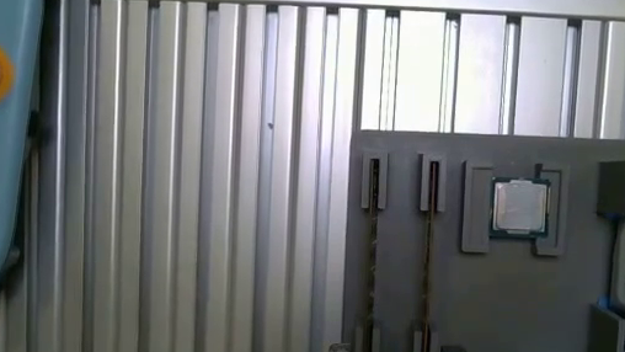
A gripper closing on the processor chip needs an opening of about 3.5 centimeters.
